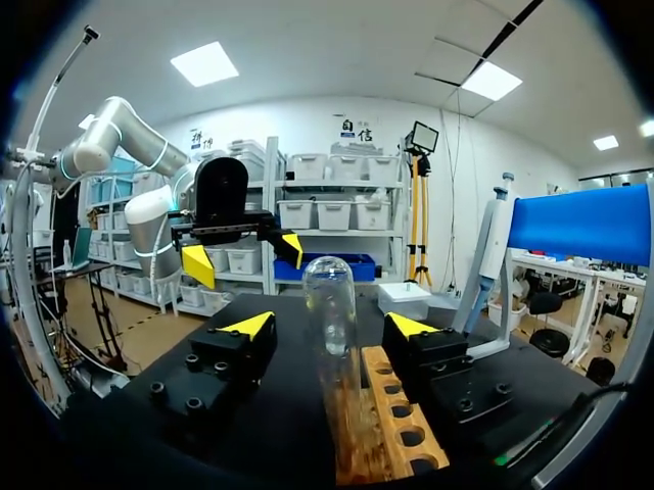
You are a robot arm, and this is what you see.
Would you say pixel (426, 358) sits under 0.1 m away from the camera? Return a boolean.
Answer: true
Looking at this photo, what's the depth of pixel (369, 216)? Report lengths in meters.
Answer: Depth: 1.7 m.
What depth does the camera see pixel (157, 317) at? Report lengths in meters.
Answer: It's 1.7 m away.
